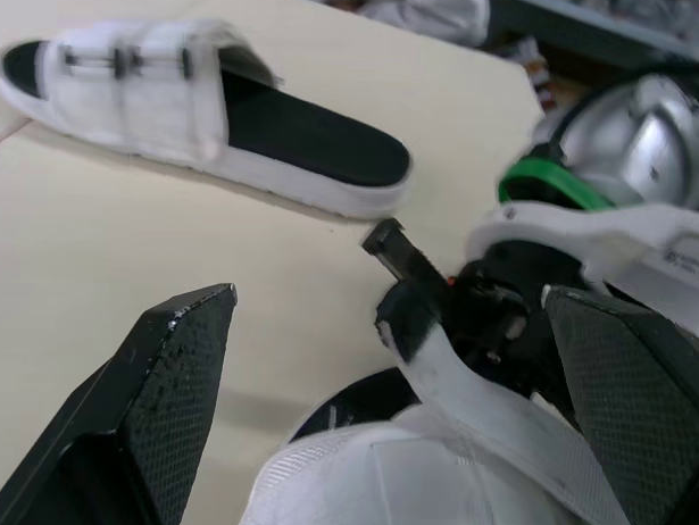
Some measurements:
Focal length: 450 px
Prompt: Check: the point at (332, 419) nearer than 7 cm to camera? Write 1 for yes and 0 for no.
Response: 0

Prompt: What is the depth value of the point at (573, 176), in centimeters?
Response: 14.7 cm

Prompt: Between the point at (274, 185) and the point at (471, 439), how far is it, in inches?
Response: 7.4 in

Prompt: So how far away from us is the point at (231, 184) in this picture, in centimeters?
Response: 26.9 cm

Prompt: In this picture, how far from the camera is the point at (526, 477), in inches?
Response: 4.5 in

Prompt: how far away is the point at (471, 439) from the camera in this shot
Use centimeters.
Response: 12.0 cm

